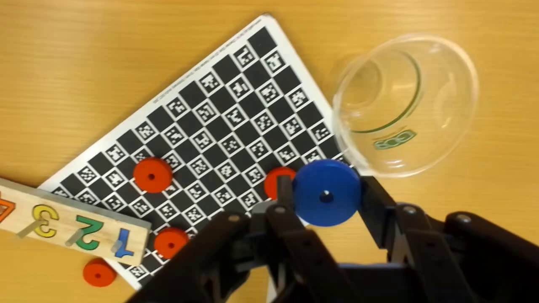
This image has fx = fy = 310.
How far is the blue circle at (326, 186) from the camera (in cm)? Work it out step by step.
Physical size ≈ 3.7 cm
Endpoints: (326, 159), (326, 226)
Size in pixels = 226 − 159 = 67 px
Depth = focal length × physical size / size in pixels = 310 × 3.7 / 67 = 17.1 cm
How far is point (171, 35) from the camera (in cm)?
27.8
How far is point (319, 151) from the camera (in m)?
0.309
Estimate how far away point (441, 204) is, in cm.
35.9
